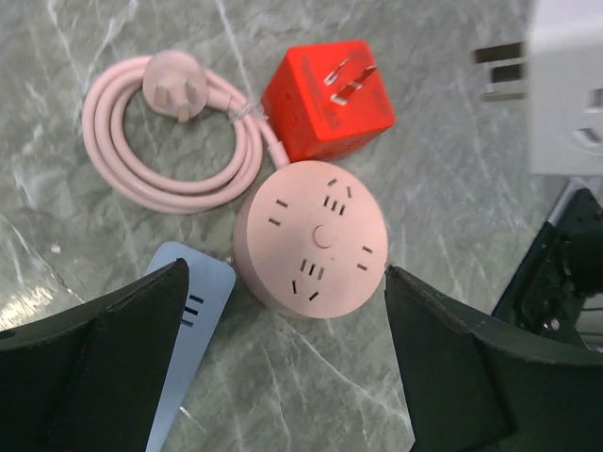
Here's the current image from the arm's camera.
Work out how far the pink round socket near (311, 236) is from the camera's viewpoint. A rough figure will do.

9 inches.

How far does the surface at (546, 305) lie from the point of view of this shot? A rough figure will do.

14 inches.

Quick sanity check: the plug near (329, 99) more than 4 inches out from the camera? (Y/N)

Y.

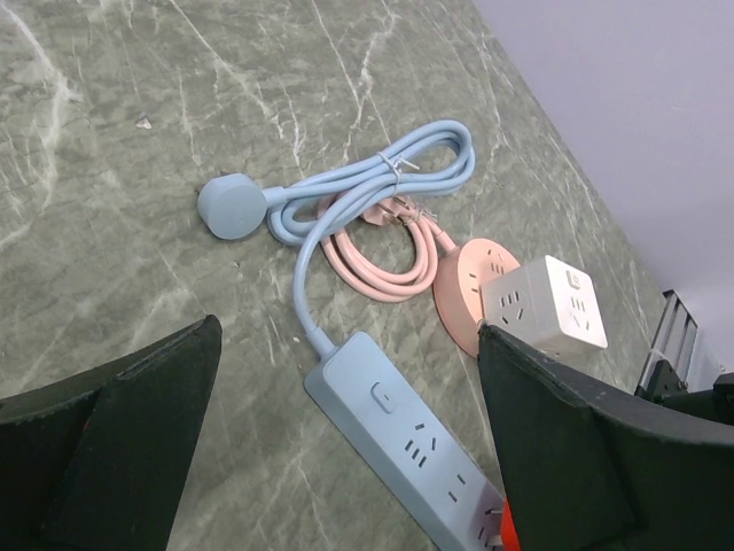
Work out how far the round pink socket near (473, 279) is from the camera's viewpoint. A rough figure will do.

14 inches.

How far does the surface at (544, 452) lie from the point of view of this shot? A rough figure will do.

4 inches.

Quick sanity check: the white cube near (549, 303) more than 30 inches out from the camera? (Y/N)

N.

